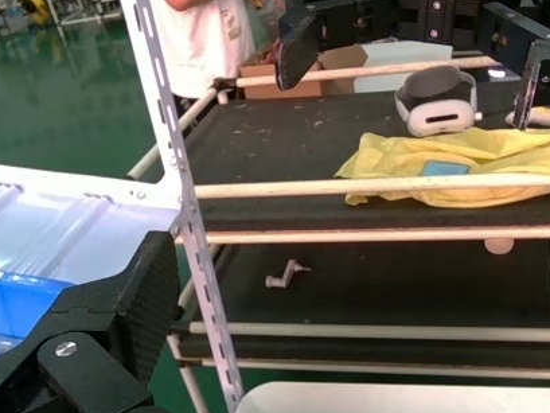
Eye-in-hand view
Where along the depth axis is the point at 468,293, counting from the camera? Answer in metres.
1.417 metres
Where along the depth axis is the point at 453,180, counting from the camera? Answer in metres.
1.078 metres
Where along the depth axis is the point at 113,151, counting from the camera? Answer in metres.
3.812 metres
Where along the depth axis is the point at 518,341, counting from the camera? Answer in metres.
1.290 metres
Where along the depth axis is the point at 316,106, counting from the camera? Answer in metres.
1.645 metres
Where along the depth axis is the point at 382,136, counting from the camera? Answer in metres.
1.366 metres
